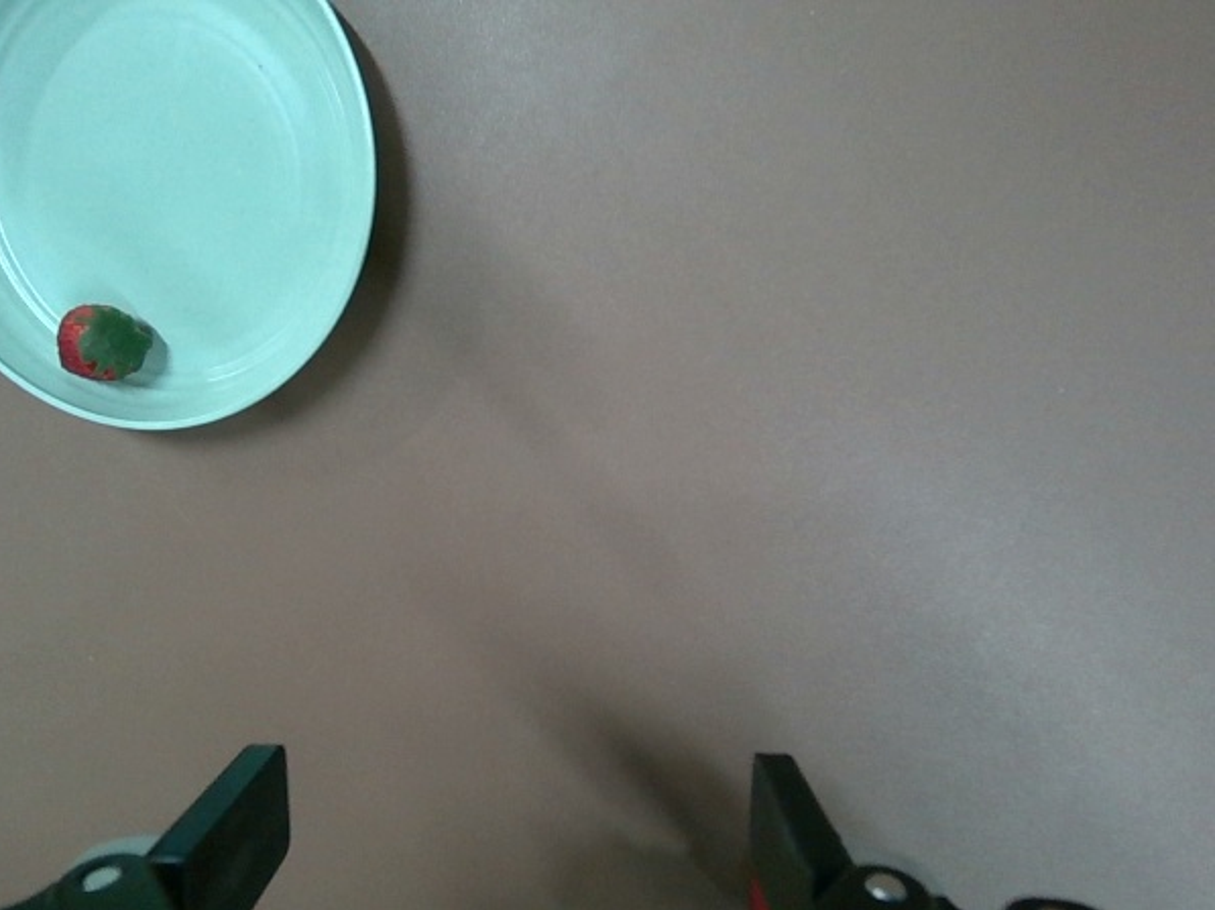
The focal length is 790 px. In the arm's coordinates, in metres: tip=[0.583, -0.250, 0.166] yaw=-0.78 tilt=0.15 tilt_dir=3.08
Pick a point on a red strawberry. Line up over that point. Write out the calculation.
Red strawberry: at (104, 345)
Going straight down, the gripper lands at: (590, 572)
Error right in the picture ≈ -0.187 m
Error up in the picture ≈ 0.096 m
Picture right, in the arm's axes = (cos(yaw), sin(yaw)) = (cos(-0.78), sin(-0.78)) = (0.711, -0.703)
Picture up, in the arm's axes = (-sin(yaw), cos(yaw)) = (0.703, 0.711)
Move = error right * picture right + error up * picture up = -0.187 * (0.711, -0.703) + 0.096 * (0.703, 0.711) = (-0.065, 0.200) m
Target = tip + move = (0.583, -0.250) + (-0.065, 0.200) = (0.518, -0.050) m
Length of the move = sqrt((-0.065)^2 + 0.200^2) = 0.210 m
Lined up to begin with (within 0.02 m)? 0.210 >= 0.02, so no
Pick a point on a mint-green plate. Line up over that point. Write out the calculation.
Mint-green plate: at (159, 161)
Going straight down, the gripper lands at: (590, 572)
Error right in the picture ≈ -0.171 m
Error up in the picture ≈ 0.169 m
Picture right, in the arm's axes = (cos(yaw), sin(yaw)) = (cos(-0.78), sin(-0.78)) = (0.711, -0.703)
Picture up, in the arm's axes = (-sin(yaw), cos(yaw)) = (0.703, 0.711)
Move = error right * picture right + error up * picture up = -0.171 * (0.711, -0.703) + 0.169 * (0.703, 0.711) = (-0.003, 0.240) m
Target = tip + move = (0.583, -0.250) + (-0.003, 0.240) = (0.580, -0.010) m
Length of the move = sqrt((-0.003)^2 + 0.240^2) = 0.240 m
Lined up to begin with (within 0.02 m)? 0.240 >= 0.02, so no
